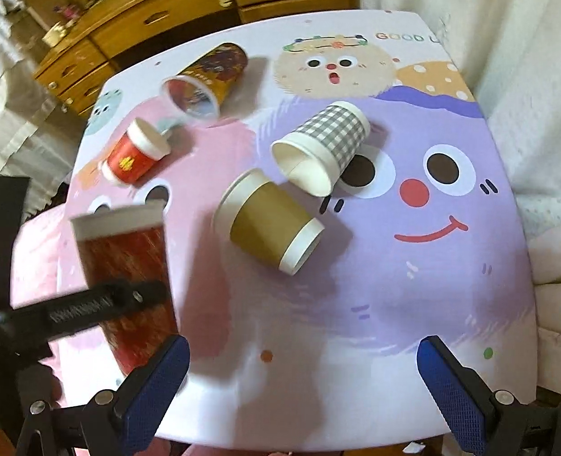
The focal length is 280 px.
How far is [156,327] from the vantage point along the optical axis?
0.199 metres

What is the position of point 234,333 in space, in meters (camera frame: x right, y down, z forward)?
(-0.051, 0.115, 0.287)

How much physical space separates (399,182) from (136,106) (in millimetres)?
471

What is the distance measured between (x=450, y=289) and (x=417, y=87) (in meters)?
0.290

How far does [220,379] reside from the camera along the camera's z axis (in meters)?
0.275

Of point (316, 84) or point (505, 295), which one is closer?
point (505, 295)

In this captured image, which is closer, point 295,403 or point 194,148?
point 295,403

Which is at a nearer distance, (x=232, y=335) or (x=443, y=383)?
(x=443, y=383)

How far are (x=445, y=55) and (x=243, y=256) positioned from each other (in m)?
0.470

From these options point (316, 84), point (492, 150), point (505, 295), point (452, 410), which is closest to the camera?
point (452, 410)

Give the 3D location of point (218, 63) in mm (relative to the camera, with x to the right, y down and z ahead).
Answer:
(-90, -232, 335)

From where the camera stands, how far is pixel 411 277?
0.269 meters

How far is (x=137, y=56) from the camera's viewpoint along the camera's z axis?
2.857 ft

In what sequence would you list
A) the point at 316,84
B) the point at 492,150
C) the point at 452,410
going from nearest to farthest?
the point at 452,410
the point at 492,150
the point at 316,84

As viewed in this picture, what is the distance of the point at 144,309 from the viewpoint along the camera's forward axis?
0.610 feet

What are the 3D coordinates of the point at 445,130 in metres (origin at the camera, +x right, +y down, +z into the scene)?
(0.216, -0.138, 0.310)

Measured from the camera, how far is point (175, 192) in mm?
356

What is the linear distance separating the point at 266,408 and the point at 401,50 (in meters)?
0.557

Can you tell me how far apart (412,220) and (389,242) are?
39 millimetres

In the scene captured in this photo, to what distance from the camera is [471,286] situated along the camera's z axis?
25.1 centimetres

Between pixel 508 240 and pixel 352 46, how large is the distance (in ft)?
1.244

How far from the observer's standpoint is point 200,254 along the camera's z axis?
32.2cm

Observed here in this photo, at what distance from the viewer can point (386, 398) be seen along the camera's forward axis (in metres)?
0.236
